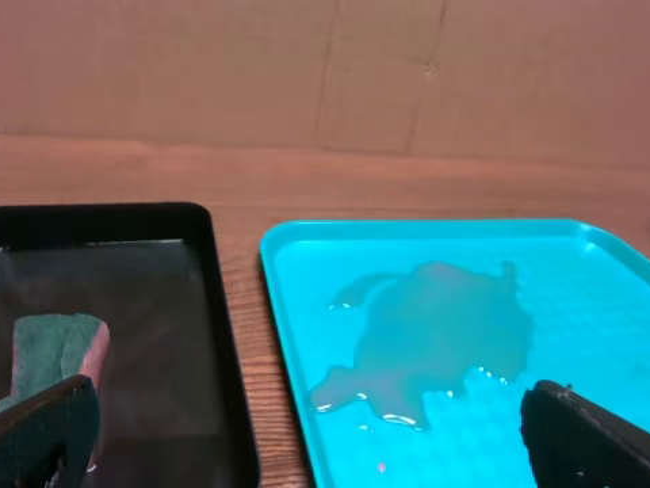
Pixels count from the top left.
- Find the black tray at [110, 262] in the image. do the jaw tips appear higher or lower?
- lower
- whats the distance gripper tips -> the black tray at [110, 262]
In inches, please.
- 12.5 inches
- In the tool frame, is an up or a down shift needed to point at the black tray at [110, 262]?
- down
